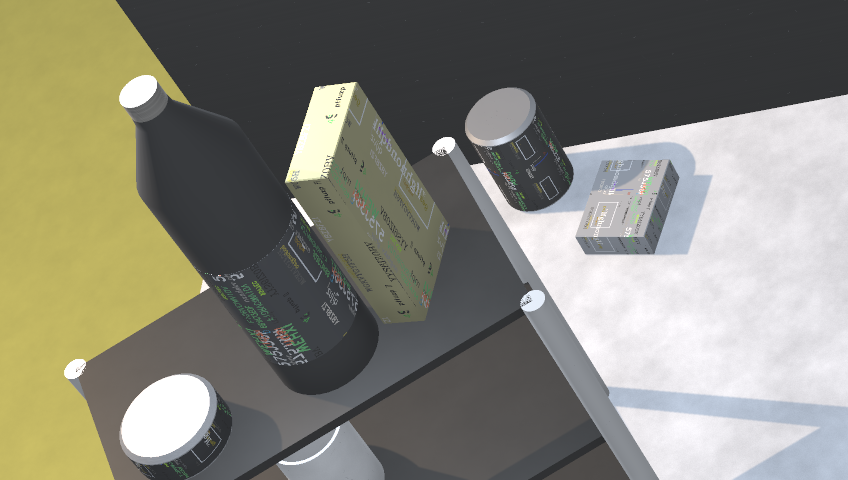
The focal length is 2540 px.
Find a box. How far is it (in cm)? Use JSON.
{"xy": [627, 207], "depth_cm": 242.0}
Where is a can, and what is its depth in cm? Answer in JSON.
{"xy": [176, 428], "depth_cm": 195.6}
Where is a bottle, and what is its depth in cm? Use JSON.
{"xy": [248, 241], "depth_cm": 184.0}
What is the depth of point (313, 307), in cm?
190.4
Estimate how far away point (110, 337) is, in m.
4.048
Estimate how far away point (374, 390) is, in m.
1.944
